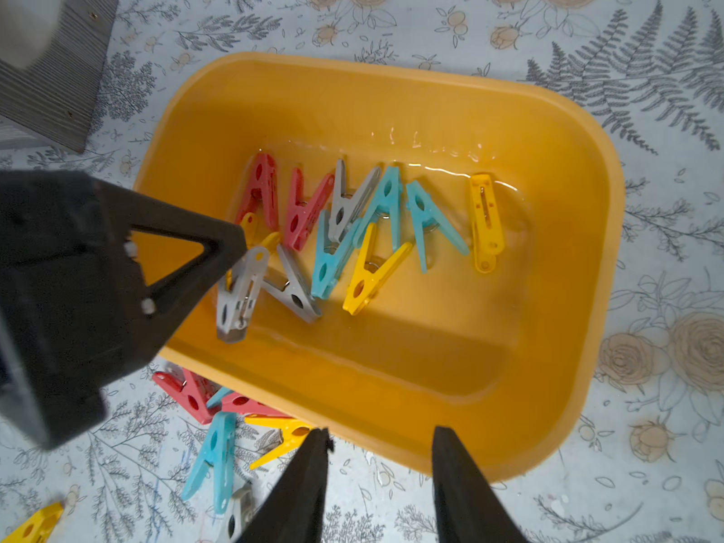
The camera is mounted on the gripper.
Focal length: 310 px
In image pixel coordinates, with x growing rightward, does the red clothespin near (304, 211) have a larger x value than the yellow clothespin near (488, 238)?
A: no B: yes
A
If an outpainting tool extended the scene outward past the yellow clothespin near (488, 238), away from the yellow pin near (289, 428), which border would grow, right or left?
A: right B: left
A
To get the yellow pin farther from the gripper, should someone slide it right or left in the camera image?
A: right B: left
B
